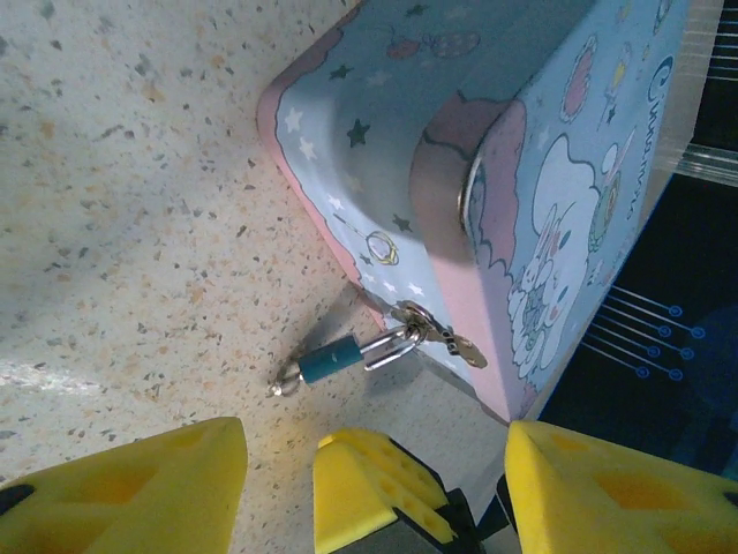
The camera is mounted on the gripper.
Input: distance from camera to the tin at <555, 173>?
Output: 120 millimetres
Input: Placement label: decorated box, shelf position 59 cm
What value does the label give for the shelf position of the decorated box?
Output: 59 cm
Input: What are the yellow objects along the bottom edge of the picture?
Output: They are the fingers of a gripper.
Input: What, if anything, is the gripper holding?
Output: Nothing.
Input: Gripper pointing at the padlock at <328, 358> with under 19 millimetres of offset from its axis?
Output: No
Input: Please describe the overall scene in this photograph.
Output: A pastel blue and pink box decorated with stars and a white cartoon character stands on a pale speckled surface, with a small lock fastened at its latch. Yellow gripper fingers are visible along the bottom edge. A dark area with blue line graphics appears on the right.
